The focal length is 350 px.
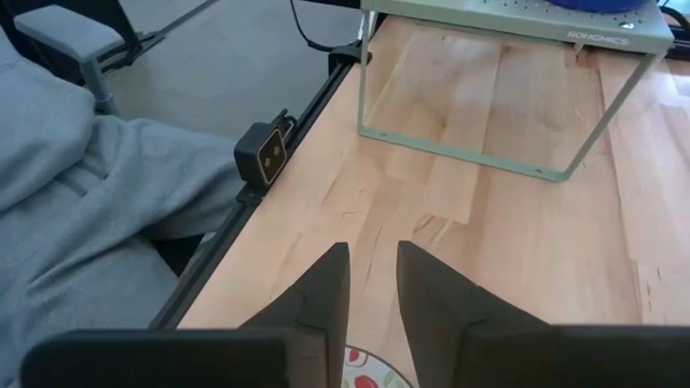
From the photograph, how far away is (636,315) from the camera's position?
0.276 m

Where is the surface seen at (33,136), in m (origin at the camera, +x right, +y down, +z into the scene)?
(-0.478, -0.095, 0.538)

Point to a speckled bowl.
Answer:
(367, 379)

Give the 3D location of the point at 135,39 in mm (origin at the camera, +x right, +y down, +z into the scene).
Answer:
(-1372, -1053, 2304)

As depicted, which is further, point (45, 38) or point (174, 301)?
point (45, 38)

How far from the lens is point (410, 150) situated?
39.8 cm

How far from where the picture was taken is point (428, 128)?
42.2 centimetres

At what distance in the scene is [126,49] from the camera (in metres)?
2.272

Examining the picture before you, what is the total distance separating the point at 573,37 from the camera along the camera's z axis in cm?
26.5

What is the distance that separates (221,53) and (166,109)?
612 mm

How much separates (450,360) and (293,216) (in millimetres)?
281

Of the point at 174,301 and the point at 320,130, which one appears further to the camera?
the point at 320,130

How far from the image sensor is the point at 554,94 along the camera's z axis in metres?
0.466

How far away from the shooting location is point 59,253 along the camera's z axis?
19.16 inches

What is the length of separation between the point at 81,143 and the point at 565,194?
2.296ft

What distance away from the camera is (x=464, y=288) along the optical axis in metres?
0.074

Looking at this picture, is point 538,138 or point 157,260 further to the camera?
point 157,260

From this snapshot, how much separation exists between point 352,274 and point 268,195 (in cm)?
12.1
